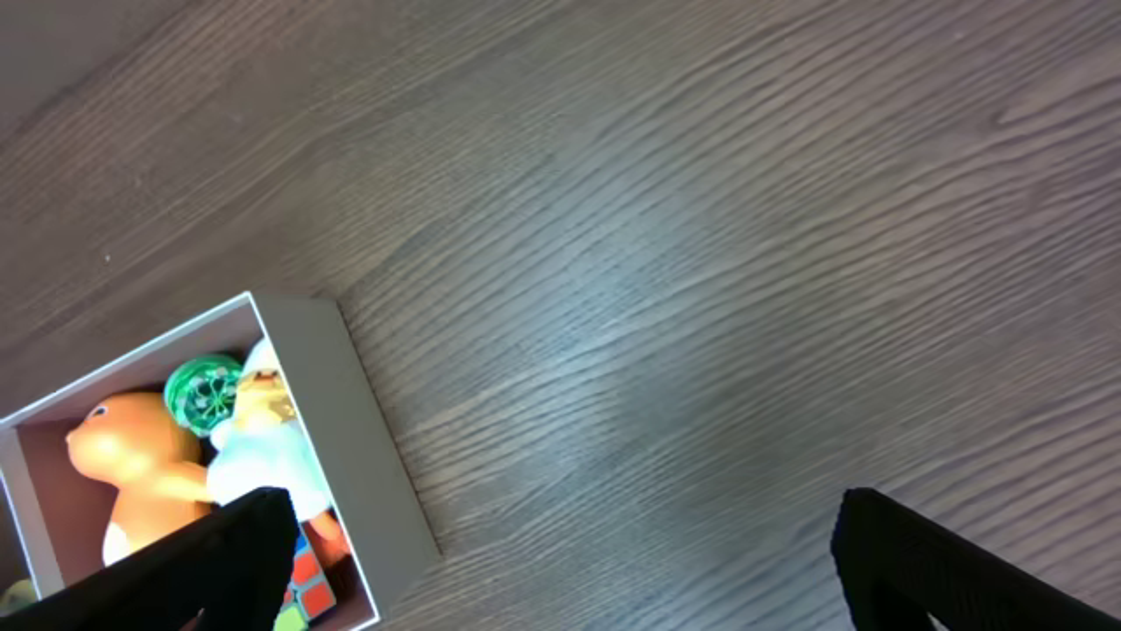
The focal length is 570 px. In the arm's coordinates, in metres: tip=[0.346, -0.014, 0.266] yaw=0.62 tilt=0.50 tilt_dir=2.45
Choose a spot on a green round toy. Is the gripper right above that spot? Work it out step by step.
Green round toy: pixel (200, 391)
Where the gripper would land: (616, 390)
Offset right in the image ~ -0.273 m
Offset up in the image ~ -0.004 m
Image right, in the arm's axes = (cos(yaw), sin(yaw)) = (cos(0.62), sin(0.62)) = (0.814, 0.581)
Image up, in the arm's axes = (-sin(yaw), cos(yaw)) = (-0.581, 0.814)
Move = offset right * image right + offset up * image up = -0.273 * (0.814, 0.581) + (-0.004) * (-0.581, 0.814) = (-0.220, -0.162) m
Goal = tip + move = (0.346, -0.014) + (-0.220, -0.162) = (0.126, -0.176) m
Distance to move = sqrt((-0.220)**2 + (-0.162)**2) = 0.273 m
Lined up (within 0.02 m)? 0.273 >= 0.02, so no
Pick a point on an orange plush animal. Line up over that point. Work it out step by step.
Orange plush animal: pixel (133, 449)
Where the gripper would land: (616, 390)
Offset right in the image ~ -0.304 m
Offset up in the image ~ -0.040 m
Image right, in the arm's axes = (cos(yaw), sin(yaw)) = (cos(0.62), sin(0.62)) = (0.814, 0.581)
Image up, in the arm's axes = (-sin(yaw), cos(yaw)) = (-0.581, 0.814)
Move = offset right * image right + offset up * image up = -0.304 * (0.814, 0.581) + (-0.040) * (-0.581, 0.814) = (-0.224, -0.209) m
Goal = tip + move = (0.346, -0.014) + (-0.224, -0.209) = (0.122, -0.223) m
Distance to move = sqrt((-0.224)**2 + (-0.209)**2) = 0.306 m
Lined up before moving (within 0.02 m)? 0.306 >= 0.02, so no
